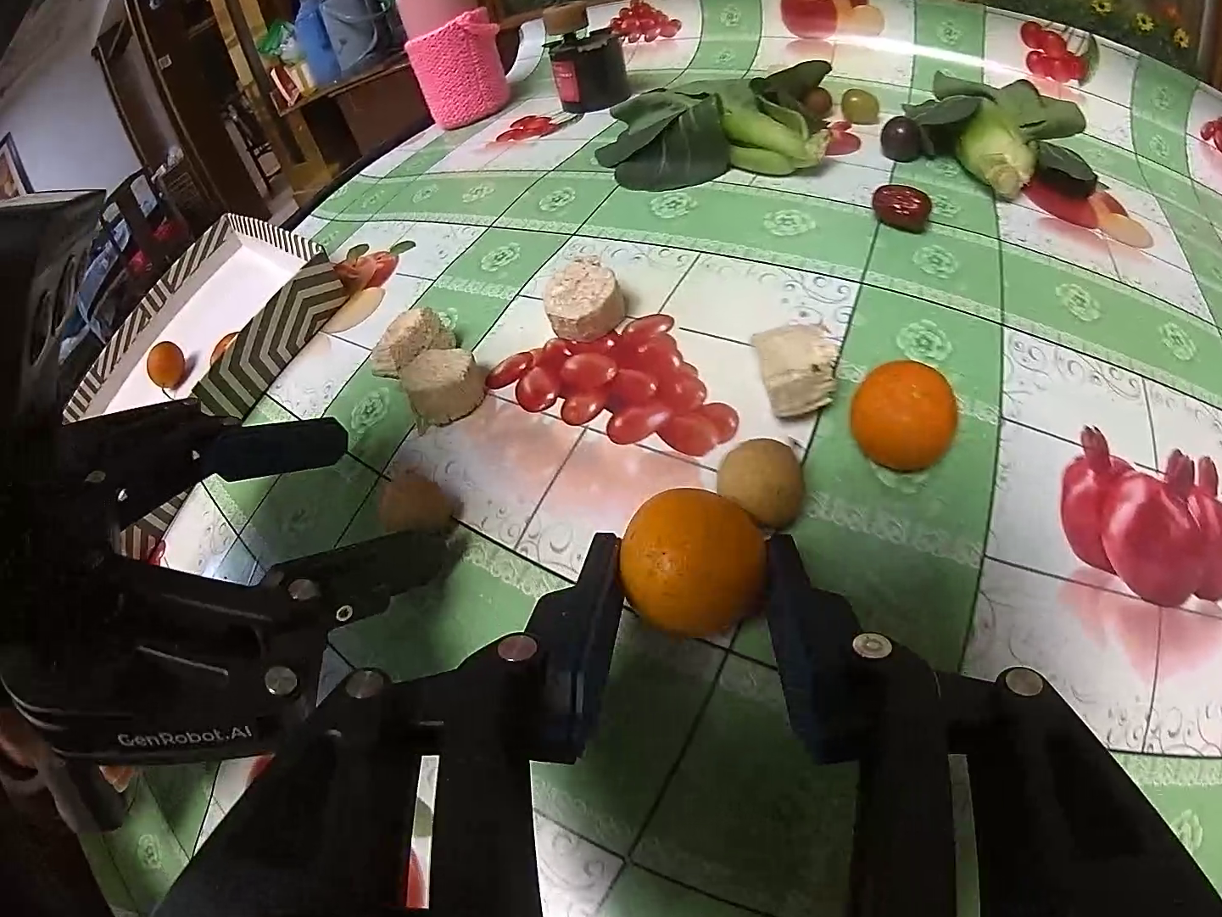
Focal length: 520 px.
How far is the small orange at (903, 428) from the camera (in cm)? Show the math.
Real size ≈ 3.0 cm
Endpoints: (903, 360), (903, 471)
Apparent size = 471 − 360 = 111 px
Distance from the camera = focal length × real size ÷ apparent size = 520 × 3.0 ÷ 111 = 14.1 cm
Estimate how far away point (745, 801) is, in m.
0.097
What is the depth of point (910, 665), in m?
0.070
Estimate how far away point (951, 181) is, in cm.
23.7
